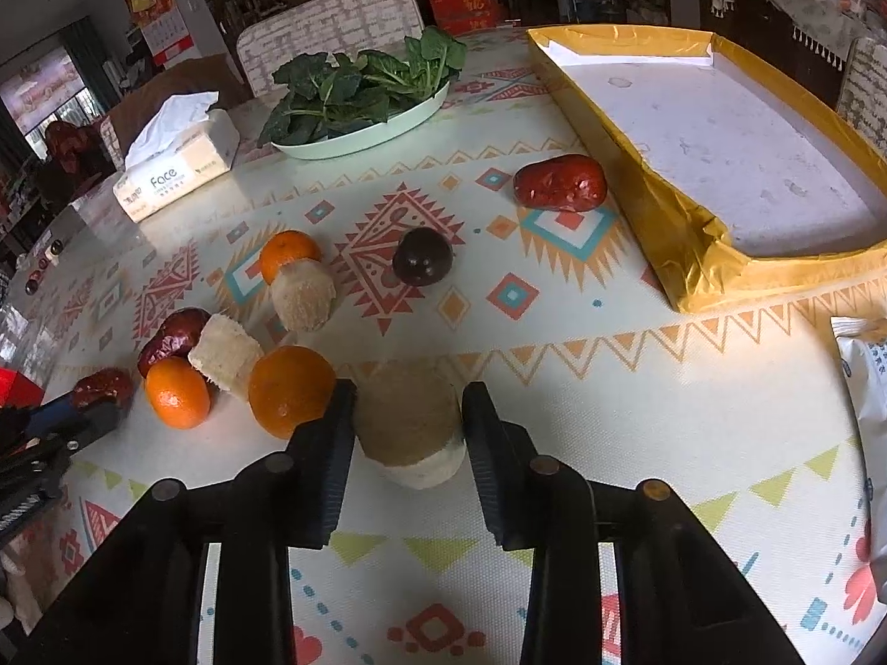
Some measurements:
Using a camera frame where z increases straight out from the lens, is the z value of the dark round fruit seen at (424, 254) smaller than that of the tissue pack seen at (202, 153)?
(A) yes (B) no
A
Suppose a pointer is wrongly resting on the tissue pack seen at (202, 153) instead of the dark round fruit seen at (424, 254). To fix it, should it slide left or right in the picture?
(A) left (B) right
B
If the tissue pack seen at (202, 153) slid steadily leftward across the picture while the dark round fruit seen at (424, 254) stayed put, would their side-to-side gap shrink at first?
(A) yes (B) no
B
